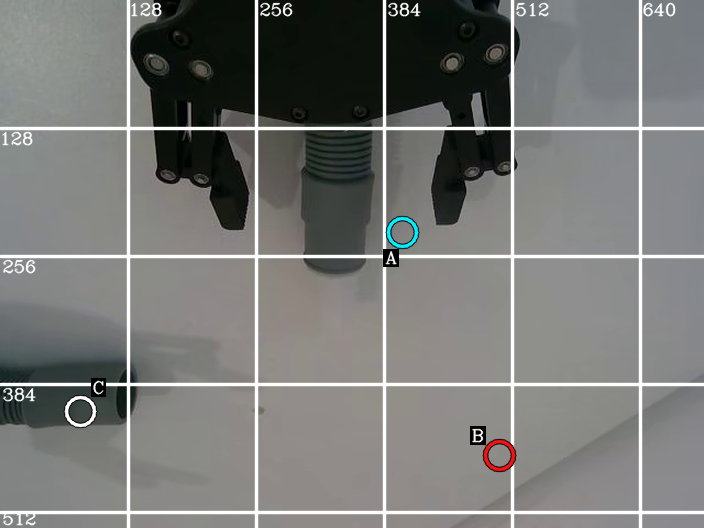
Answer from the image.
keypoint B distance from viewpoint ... 25 centimeters
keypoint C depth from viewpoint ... 20 centimeters
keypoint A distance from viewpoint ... 18 centimeters
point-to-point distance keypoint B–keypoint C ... 22 centimeters
